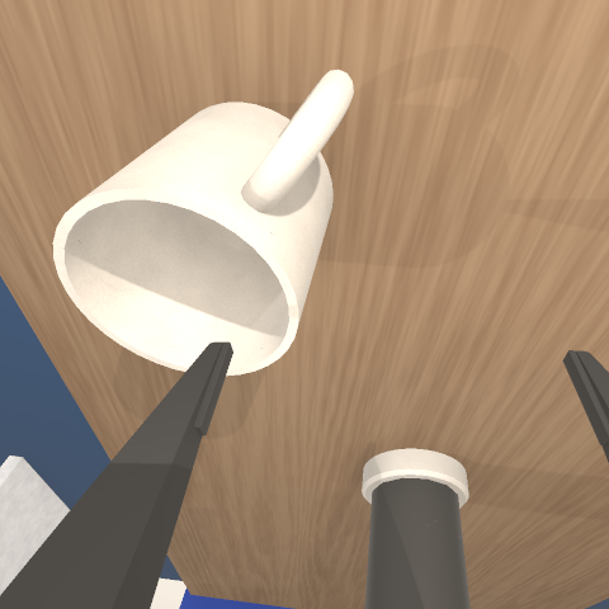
Are my fingertips within 60 millimetres of the mug? Reply YES or NO.
Answer:
NO
Does the hand's line of travel pass the point at 239,240 at a distance of 33 millimetres or less? Reply YES or NO.
Answer:
NO
What's the distance from my viewpoint to the point at 239,240? In mm, please. A rough figure will do.
Answer:
194 millimetres
How far is it, along the gripper's heading, from the fingertips to the point at 349,260? In mm, please. A rough figure will do.
Answer:
92 millimetres
Do we move right or left to line up with the point at 349,260?
Answer:
left
